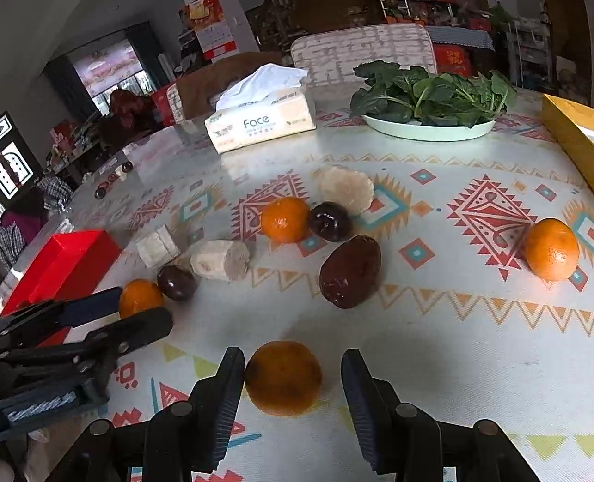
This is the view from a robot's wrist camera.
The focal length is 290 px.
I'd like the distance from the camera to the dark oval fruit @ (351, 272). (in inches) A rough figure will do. 5 in
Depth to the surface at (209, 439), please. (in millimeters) 61 mm
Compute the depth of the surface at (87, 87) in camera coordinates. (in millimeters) 3939 mm
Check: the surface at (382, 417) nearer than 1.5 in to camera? No
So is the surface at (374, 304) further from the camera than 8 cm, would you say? Yes
